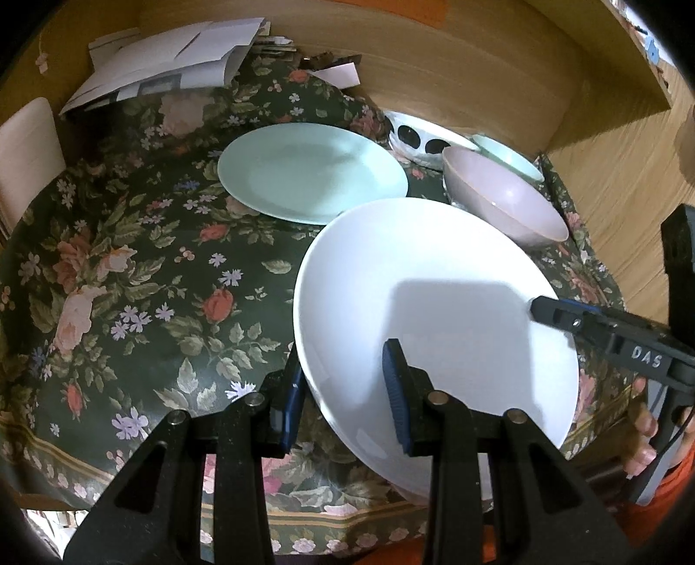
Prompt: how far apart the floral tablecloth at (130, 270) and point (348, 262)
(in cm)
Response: They're about 15.0 centimetres apart.

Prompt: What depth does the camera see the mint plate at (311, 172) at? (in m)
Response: 0.250 metres.

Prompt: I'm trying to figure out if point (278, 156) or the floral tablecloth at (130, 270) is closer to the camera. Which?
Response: The floral tablecloth at (130, 270) is in front.

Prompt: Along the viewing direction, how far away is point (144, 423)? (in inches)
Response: 3.7 inches from the camera.

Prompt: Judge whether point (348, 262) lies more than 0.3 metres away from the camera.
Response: Nope

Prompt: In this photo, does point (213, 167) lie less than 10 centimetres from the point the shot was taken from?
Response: Nope

